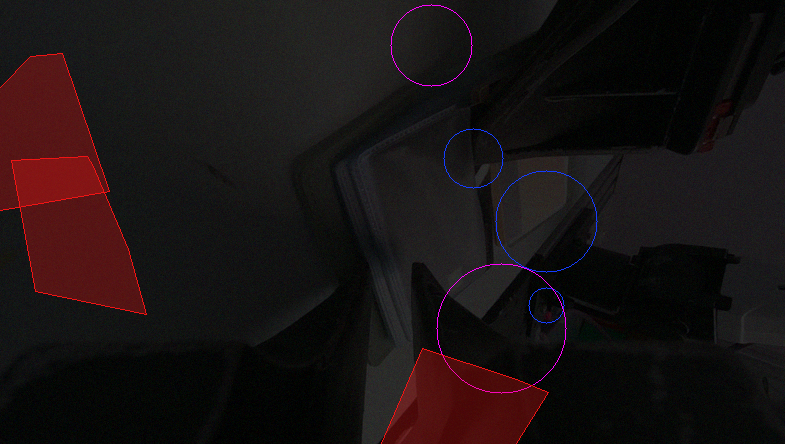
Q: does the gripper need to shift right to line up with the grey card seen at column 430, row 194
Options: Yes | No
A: Yes
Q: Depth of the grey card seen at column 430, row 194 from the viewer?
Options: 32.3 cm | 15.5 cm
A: 15.5 cm
